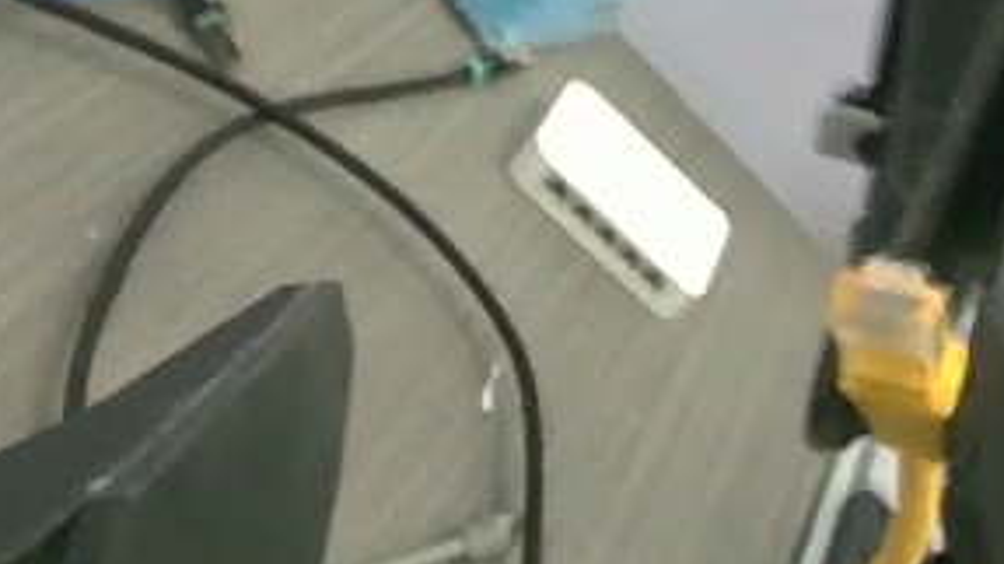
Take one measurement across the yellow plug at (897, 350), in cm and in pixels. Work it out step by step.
True size ≈ 2.4 cm
Edge pixels: (897, 260), (897, 450)
Size in the image = 450 - 260 = 190 px
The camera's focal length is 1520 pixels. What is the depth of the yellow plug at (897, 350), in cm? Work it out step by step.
Distance from the camera = focal length · true size / size in the image = 1520 · 2.4 / 190 = 19.2 cm
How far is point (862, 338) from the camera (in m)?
0.180
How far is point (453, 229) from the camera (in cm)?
63.2
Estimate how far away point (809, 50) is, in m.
0.848
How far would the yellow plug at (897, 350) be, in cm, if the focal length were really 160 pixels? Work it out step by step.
Distance from the camera = focal length · true size / size in the image = 160 · 2.4 / 190 = 2.0 cm
